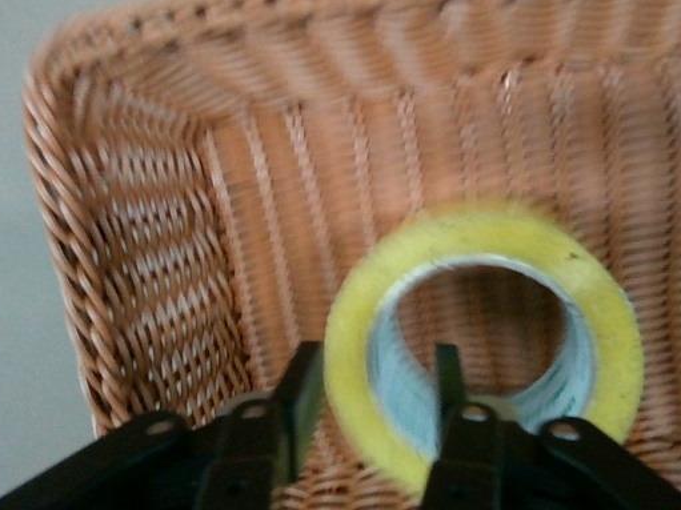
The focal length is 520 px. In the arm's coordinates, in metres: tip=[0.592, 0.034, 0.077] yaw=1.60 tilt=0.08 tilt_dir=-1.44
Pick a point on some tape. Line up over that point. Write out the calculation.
Tape: at (383, 397)
Spot straight below the gripper: (391, 343)
Offset right in the picture ≈ -0.001 m
Offset up in the picture ≈ -0.014 m
Picture right, in the arm's axes = (cos(yaw), sin(yaw)) = (cos(1.60), sin(1.60)) = (-0.029, 1.000)
Picture up, in the arm's axes = (-sin(yaw), cos(yaw)) = (-1.000, -0.029)
Move = offset right × picture right + offset up × picture up = -0.001 × (-0.029, 1.000) + (-0.014) × (-1.000, -0.029) = (0.014, -0.001) m
Goal = tip + move = (0.592, 0.034) + (0.014, -0.001) = (0.606, 0.033) m
Length of the move = √(0.014² + (-0.001)²) = 0.014 m
Lined up already (within 0.02 m)? 0.014 < 0.02, so yes
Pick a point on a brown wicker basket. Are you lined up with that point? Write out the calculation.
Brown wicker basket: at (623, 77)
Spot straight below the gripper: (391, 343)
Offset right in the picture ≈ 0.098 m
Offset up in the picture ≈ 0.105 m
Picture right, in the arm's axes = (cos(yaw), sin(yaw)) = (cos(1.60), sin(1.60)) = (-0.029, 1.000)
Picture up, in the arm's axes = (-sin(yaw), cos(yaw)) = (-1.000, -0.029)
Move = offset right × picture right + offset up × picture up = 0.098 × (-0.029, 1.000) + 0.105 × (-1.000, -0.029) = (-0.108, 0.095) m
Goal = tip + move = (0.592, 0.034) + (-0.108, 0.095) = (0.484, 0.129) m
Length of the move = √((-0.108)² + 0.095²) = 0.144 m
Lined up (within 0.02 m)? 0.144 ≥ 0.02, so no
